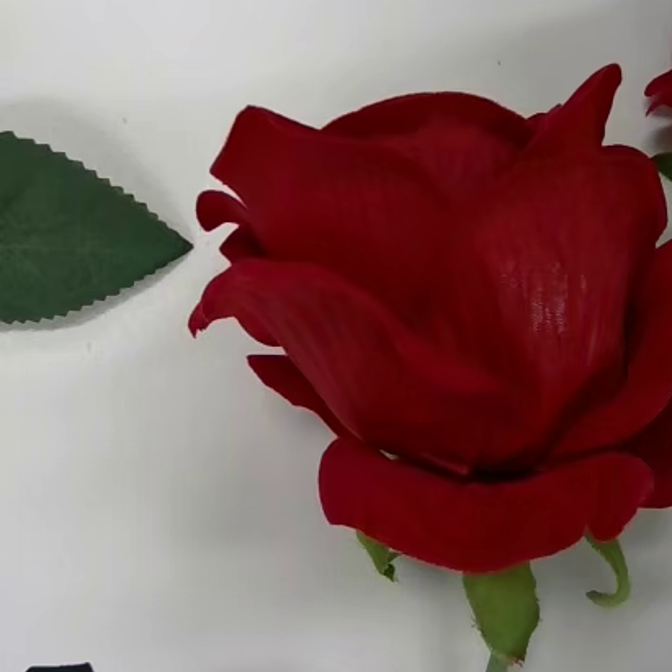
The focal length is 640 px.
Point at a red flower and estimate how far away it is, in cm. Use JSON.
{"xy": [483, 336], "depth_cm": 8.7}
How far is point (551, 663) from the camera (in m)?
0.14
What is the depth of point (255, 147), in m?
0.09
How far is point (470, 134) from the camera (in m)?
0.09
